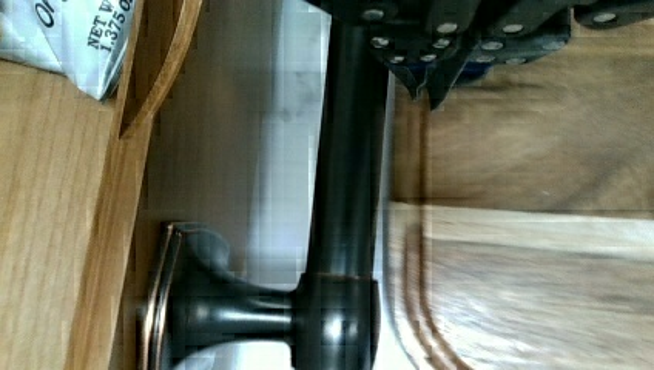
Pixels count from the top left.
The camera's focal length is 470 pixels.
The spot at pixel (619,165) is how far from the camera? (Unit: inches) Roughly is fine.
I'd estimate 8 in.

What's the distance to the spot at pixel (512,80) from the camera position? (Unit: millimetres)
Estimated at 222 mm.

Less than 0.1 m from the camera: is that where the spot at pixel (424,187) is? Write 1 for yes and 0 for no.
0

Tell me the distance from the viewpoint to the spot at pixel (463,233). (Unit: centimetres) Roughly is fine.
About 21 cm from the camera.

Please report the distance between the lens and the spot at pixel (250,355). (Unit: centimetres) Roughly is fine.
Looks like 21 cm.

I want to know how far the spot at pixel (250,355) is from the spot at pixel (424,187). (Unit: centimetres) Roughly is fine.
I'd say 11 cm.

